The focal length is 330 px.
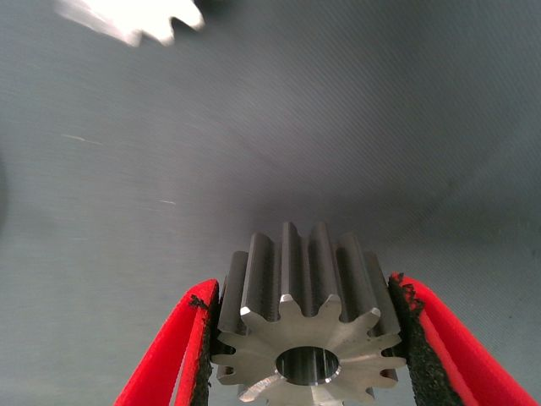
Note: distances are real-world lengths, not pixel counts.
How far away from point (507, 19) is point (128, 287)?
0.164 m

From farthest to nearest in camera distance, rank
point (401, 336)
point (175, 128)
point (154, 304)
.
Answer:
point (154, 304)
point (175, 128)
point (401, 336)

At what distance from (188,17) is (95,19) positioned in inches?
0.95

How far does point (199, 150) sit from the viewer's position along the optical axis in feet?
0.349

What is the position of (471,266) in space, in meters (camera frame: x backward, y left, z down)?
(-0.138, -0.084, 0.029)

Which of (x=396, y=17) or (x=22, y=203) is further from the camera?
(x=22, y=203)

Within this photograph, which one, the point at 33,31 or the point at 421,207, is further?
the point at 421,207

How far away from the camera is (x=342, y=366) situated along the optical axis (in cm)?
8.1

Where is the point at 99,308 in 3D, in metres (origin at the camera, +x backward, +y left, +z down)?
(-0.150, 0.083, 0.051)

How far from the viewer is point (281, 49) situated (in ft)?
0.295

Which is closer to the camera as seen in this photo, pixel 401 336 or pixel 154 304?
pixel 401 336

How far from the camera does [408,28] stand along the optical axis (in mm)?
88

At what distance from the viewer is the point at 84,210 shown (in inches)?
4.67

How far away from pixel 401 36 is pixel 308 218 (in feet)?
0.215

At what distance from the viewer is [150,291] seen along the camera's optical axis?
5.68 inches

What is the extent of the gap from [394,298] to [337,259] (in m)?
0.017

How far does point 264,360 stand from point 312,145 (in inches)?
2.55

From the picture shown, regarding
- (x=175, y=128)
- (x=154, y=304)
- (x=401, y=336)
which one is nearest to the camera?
(x=401, y=336)

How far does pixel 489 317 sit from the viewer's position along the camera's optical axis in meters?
0.156

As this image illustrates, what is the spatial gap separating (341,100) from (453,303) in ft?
0.372

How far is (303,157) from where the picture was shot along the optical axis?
4.28 inches

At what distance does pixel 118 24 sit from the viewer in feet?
0.277

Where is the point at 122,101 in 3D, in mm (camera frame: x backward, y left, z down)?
(-97, 46, -29)
